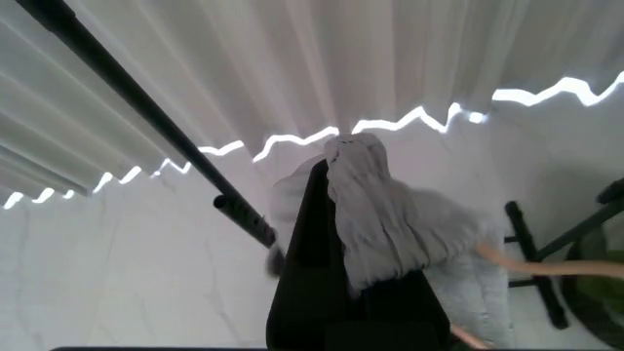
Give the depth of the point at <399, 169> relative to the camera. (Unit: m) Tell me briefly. 1.28 m or so.
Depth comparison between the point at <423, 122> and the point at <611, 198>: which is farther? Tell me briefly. The point at <423, 122> is the more distant one.
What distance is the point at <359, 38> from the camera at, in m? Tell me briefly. About 1.02 m from the camera.
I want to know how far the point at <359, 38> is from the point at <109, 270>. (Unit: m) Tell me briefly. Roughly 1.41 m in a straight line.
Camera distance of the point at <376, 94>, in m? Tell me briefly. Close to 1.24 m.
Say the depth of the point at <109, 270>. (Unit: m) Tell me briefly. The point at <109, 270> sits about 1.39 m away.
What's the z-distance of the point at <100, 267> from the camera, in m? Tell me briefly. Its depth is about 1.40 m.
